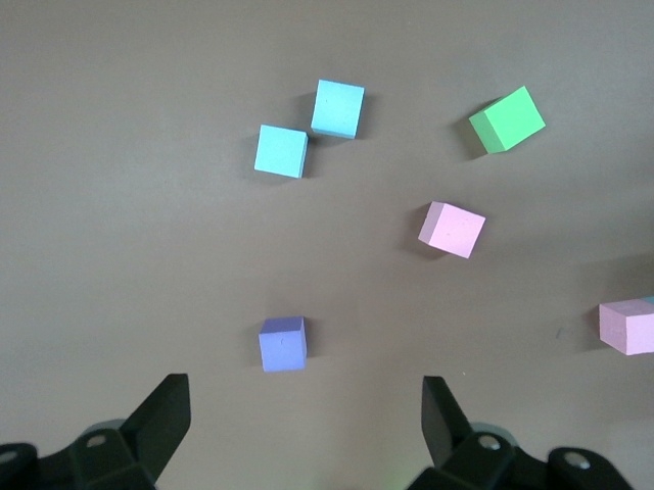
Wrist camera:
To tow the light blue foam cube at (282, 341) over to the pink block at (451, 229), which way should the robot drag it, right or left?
Right
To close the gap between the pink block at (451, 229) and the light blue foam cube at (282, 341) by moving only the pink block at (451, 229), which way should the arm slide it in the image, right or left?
Left
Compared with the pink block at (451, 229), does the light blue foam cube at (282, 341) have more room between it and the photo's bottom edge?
No
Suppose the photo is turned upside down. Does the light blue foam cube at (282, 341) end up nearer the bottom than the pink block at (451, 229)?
No
